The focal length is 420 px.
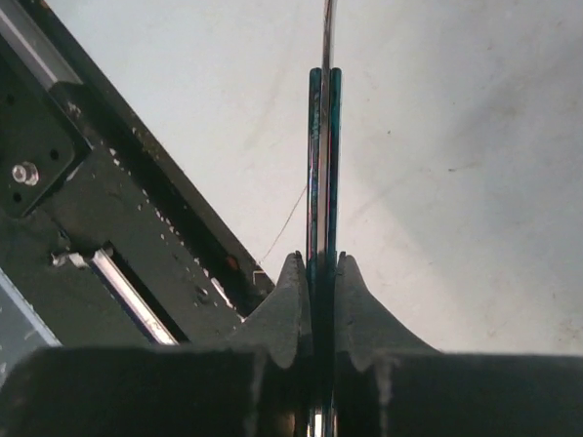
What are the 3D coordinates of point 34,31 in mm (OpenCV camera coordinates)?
(-146, -107, 251)

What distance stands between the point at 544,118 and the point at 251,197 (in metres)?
0.15

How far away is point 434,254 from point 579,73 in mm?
103

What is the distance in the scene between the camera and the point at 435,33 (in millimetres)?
186

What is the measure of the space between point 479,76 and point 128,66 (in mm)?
183

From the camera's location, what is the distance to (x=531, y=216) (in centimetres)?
18.8

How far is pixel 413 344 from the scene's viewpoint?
0.259 feet

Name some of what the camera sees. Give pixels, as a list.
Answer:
- dark handle (322, 157)

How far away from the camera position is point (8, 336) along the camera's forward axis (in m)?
0.30

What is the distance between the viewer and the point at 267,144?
221 mm

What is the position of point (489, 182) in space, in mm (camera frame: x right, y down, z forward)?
(94, -17, 191)

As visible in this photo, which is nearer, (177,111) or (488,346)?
(488,346)

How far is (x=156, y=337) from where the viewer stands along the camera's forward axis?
0.26m

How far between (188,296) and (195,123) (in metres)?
0.10

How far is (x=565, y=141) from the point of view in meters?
0.18

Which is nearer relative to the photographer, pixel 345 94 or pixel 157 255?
pixel 345 94

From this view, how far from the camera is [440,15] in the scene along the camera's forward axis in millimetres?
184

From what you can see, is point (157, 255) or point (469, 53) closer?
point (469, 53)
